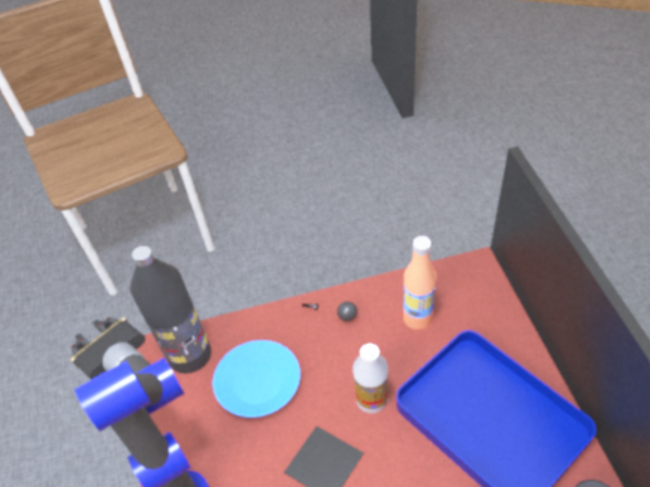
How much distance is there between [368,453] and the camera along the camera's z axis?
1.12 metres

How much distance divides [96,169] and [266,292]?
2.245ft

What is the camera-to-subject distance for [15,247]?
2558 millimetres

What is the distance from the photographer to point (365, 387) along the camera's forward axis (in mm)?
1104

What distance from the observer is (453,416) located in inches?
45.31

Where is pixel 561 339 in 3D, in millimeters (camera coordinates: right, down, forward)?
(444, 180, 1177)

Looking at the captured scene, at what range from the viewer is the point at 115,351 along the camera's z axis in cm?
102.3

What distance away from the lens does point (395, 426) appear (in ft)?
3.78

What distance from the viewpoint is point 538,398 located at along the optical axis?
1159 mm

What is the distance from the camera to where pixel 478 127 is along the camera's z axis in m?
2.82

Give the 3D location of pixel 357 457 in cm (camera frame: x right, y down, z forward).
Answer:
(5.8, 37.8, 111.4)

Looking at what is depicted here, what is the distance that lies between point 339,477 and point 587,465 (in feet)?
1.42

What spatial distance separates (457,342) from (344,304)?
239 millimetres

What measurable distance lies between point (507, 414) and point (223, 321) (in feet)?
1.95

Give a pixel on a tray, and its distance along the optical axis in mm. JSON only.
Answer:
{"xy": [495, 420], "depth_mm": 1137}

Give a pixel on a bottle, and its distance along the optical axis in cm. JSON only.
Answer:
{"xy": [169, 312], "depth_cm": 111.8}
